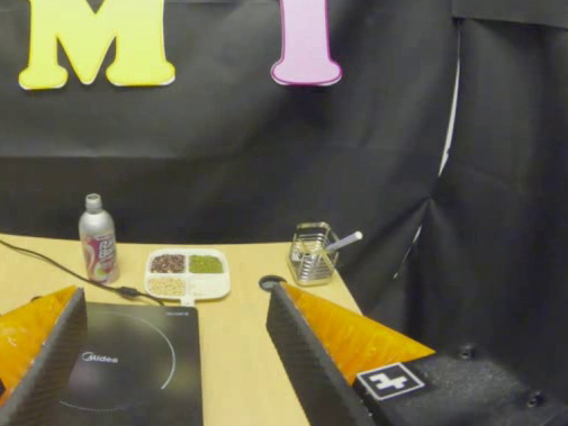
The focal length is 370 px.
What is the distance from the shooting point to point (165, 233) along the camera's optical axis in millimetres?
871

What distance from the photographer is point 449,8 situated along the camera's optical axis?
0.763 metres

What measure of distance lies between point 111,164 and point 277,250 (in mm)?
433

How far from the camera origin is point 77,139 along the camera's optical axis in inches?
27.48

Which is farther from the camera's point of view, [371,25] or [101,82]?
[371,25]

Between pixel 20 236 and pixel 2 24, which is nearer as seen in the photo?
pixel 2 24

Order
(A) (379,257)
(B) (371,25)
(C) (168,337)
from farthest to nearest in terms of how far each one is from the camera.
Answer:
(A) (379,257) > (B) (371,25) > (C) (168,337)

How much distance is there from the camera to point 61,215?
0.769 metres

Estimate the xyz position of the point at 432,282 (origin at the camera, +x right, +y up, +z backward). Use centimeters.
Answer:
(42.6, -23.0, -94.0)

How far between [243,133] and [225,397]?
2.003 ft

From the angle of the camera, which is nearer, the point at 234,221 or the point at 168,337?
the point at 168,337

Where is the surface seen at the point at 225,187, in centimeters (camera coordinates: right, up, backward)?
(-13.8, 6.9, -85.1)

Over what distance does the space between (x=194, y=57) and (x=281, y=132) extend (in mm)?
275

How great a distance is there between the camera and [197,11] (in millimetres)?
654

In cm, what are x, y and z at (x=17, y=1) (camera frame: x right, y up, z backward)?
(-55.9, 52.5, -50.5)

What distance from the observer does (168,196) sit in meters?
0.824

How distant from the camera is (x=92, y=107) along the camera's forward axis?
67.7 cm

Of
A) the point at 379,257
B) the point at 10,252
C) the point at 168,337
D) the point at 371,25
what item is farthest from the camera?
the point at 379,257

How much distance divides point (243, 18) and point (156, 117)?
12.65 inches

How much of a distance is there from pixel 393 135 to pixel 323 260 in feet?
1.383

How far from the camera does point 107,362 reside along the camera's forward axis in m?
0.412

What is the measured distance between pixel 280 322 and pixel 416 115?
858mm

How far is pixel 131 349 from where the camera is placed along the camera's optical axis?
1.460 ft
